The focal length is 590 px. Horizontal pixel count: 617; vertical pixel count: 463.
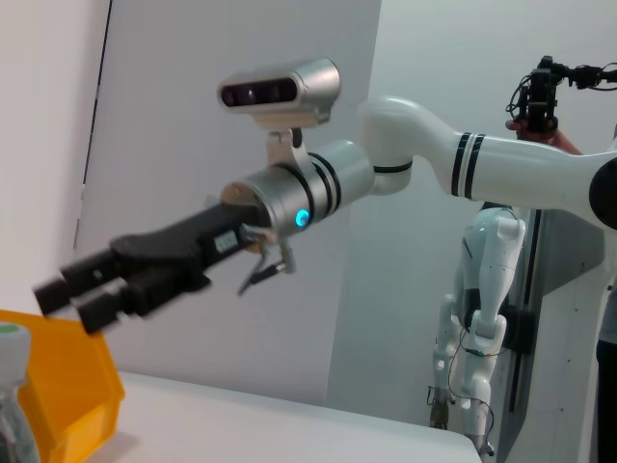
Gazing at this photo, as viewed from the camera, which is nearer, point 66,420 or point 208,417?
point 66,420

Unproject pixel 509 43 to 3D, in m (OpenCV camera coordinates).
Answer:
(0.947, -0.868, 2.701)

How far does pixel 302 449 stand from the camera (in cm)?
64.4

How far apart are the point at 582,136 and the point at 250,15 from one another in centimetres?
219.8

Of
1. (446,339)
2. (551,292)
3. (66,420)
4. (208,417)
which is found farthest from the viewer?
(446,339)

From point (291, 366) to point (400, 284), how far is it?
6.217 feet

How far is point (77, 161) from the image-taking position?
0.875 metres

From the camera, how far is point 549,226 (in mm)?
2039

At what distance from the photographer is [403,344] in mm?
2684

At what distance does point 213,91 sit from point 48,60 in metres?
0.229

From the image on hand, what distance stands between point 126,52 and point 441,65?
2.086 metres

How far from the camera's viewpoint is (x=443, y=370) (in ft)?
7.810

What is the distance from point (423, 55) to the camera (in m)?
2.724

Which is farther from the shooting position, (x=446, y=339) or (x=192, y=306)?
(x=446, y=339)

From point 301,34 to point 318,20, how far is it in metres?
0.032

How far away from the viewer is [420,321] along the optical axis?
268.1 centimetres

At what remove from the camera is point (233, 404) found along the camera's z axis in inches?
30.34

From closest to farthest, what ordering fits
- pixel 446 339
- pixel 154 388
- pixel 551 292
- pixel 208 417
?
pixel 208 417 < pixel 154 388 < pixel 551 292 < pixel 446 339

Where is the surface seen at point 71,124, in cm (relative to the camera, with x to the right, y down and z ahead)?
(-32.8, -15.6, 84.6)

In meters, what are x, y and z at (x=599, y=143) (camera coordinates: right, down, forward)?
(1.318, -0.403, 2.628)

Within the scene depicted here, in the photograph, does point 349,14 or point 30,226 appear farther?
point 349,14

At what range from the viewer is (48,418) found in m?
0.414

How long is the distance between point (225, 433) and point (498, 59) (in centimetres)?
248.1
